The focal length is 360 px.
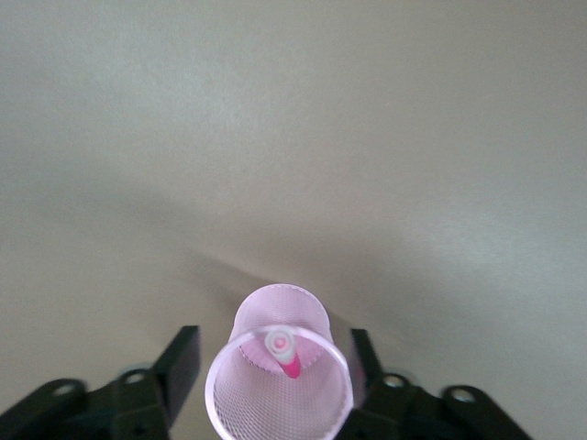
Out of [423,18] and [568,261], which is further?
[568,261]

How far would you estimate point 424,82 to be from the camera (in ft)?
0.92

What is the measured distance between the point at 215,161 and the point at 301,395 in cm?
19.2

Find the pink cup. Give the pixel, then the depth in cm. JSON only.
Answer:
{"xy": [275, 403], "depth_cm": 26.3}

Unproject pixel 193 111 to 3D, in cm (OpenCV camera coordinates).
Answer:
(-8.1, -8.9, 27.8)

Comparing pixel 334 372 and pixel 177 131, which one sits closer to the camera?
pixel 334 372

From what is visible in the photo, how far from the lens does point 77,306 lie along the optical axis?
11.66 inches

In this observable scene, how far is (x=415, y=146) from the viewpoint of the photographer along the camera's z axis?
0.941 feet

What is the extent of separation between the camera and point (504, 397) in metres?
0.32

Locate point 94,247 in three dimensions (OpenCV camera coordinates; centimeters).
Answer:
(-16.5, 1.9, 29.0)

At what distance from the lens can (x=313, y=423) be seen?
23.2cm

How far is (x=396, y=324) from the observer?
0.31m

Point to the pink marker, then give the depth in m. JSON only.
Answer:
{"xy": [285, 354], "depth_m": 0.241}

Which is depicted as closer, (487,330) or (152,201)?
(152,201)

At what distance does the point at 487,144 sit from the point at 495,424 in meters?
0.25

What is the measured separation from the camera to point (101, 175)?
0.928 ft

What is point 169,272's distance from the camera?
295 millimetres

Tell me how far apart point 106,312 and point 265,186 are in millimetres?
171

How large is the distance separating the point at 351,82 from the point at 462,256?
17.1cm
